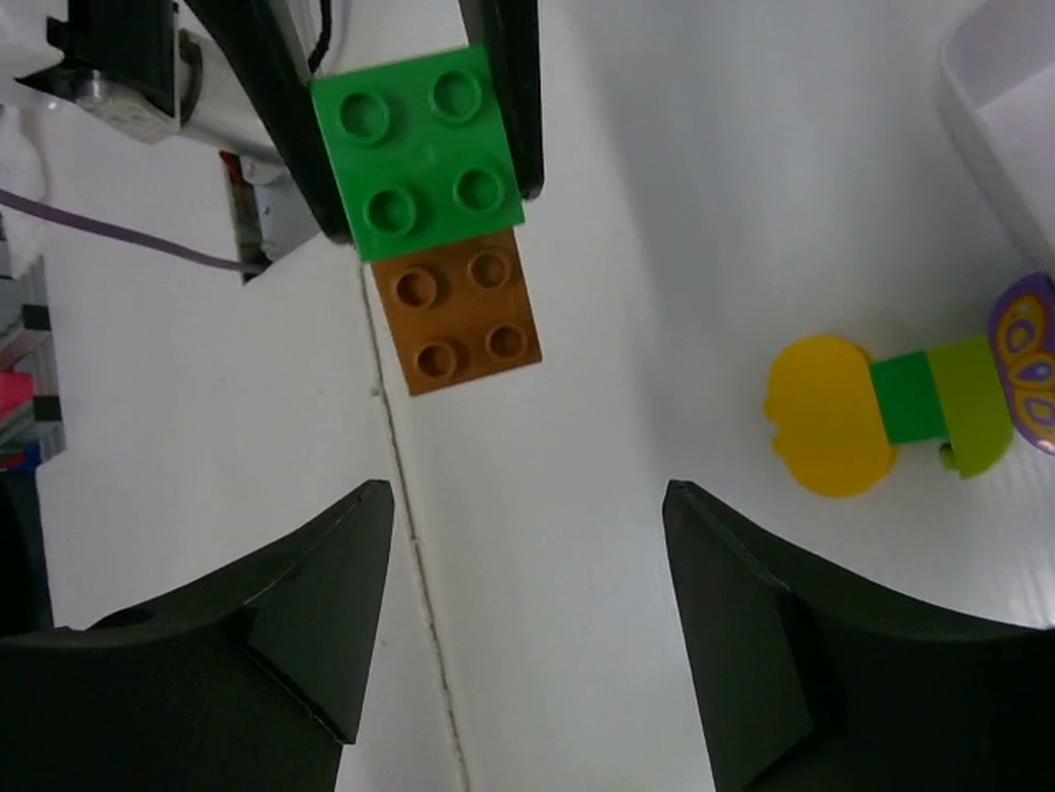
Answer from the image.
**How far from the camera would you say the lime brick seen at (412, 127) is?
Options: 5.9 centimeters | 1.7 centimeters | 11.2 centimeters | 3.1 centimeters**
11.2 centimeters

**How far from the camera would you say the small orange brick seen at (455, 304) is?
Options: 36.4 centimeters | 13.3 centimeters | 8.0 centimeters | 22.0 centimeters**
13.3 centimeters

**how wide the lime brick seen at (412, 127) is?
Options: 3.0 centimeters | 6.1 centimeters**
3.0 centimeters

